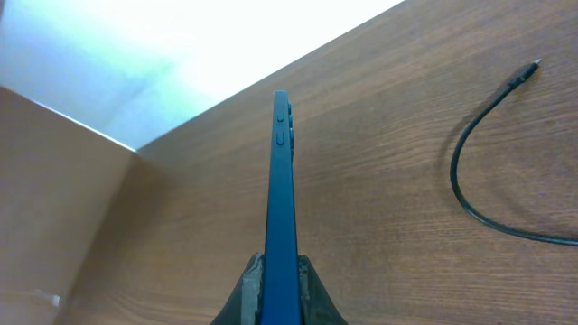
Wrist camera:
In camera coordinates, pixel x=197, y=273 has a depth of 397 millimeters.
The image puts the phone at pixel x=282, y=189 at a depth of 97 millimeters.
Measured from the camera, pixel x=493, y=251 is 197 millimeters away.
From the camera, pixel x=32, y=69 is more distant than pixel x=312, y=213 by 313 millimeters.
As for pixel x=511, y=51 and pixel x=133, y=107, the farther away is pixel x=133, y=107.
The Euclidean distance from pixel x=32, y=69 to the phone at pixel x=282, y=189 measures 794 millimeters.
The z-distance from the camera to pixel x=218, y=32 is 477 millimeters.
